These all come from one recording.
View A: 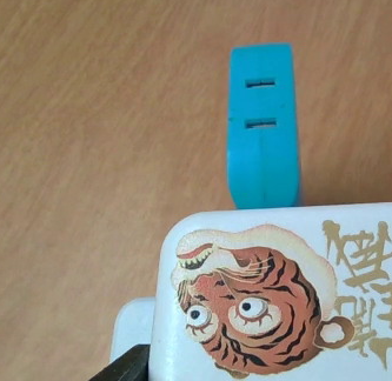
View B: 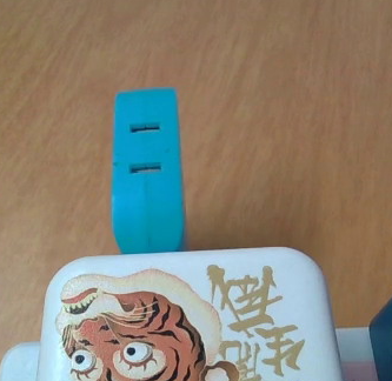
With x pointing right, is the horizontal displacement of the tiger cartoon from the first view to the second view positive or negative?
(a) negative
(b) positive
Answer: (a) negative
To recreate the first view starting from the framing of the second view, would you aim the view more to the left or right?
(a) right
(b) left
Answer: (b) left
